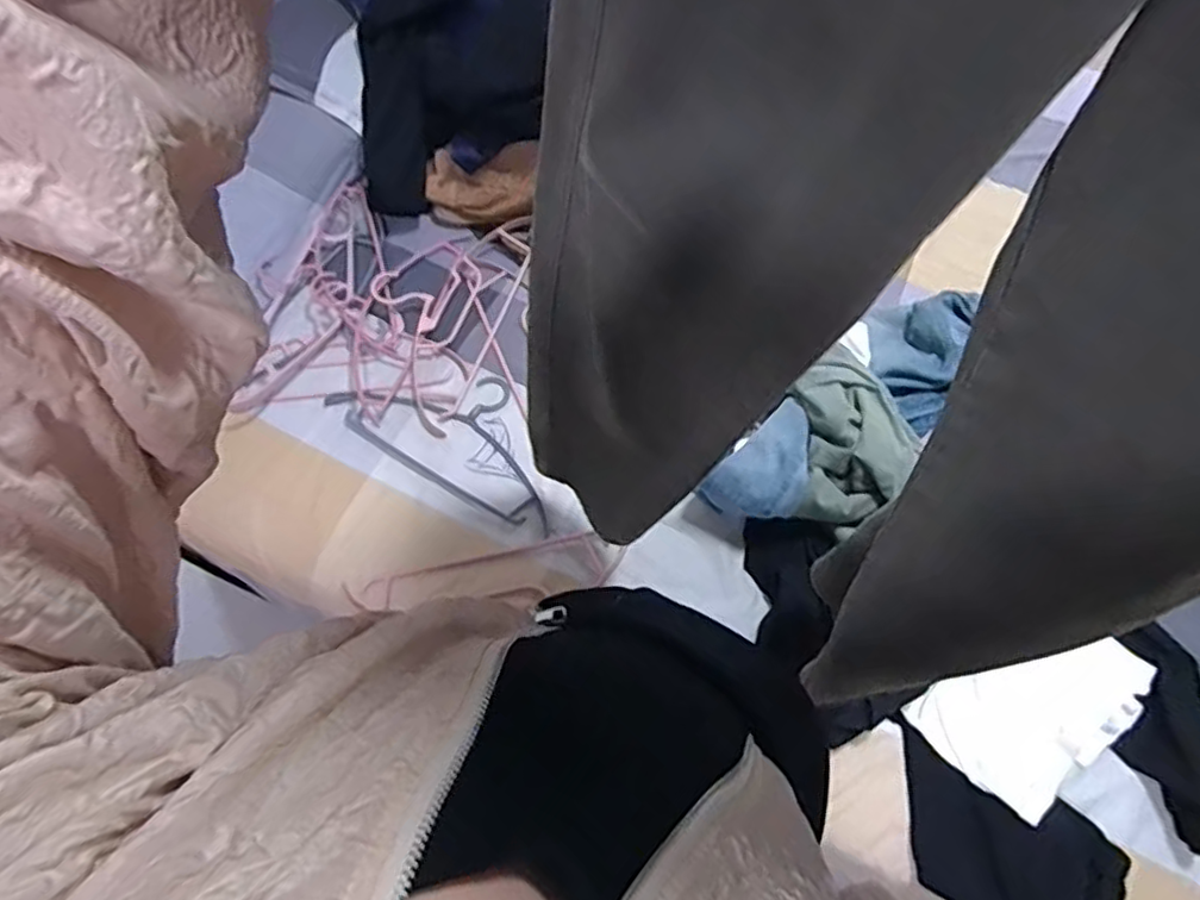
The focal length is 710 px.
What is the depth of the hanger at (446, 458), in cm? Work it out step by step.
Edge pixels: (325, 395), (555, 532)
Real span ≈ 40.8 cm
Span in pixels = √((555 - 325)² + (532 - 395)²) = 268 px
Depth = focal length · real span / span in pixels = 710 · 40.8 / 268 = 108.1 cm
